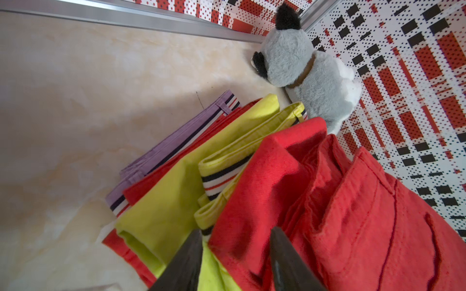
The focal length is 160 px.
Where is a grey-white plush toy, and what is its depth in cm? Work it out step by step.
Pixel: (314, 76)
Endpoints: (267, 34), (353, 108)
Apparent size = sqrt((353 - 267)^2 + (108 - 34)^2) = 113 px
Physical size ≈ 22.6 cm
Depth = focal length * physical size / apparent size = 160 * 22.6 / 113 = 32.0 cm
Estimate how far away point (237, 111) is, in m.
0.227
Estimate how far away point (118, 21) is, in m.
0.224
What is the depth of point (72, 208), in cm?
13.6
